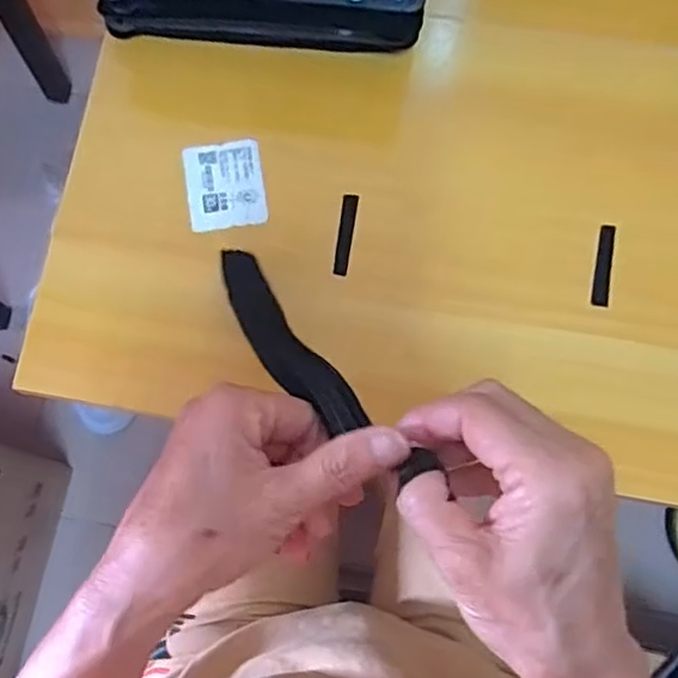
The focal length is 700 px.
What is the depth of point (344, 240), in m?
0.444
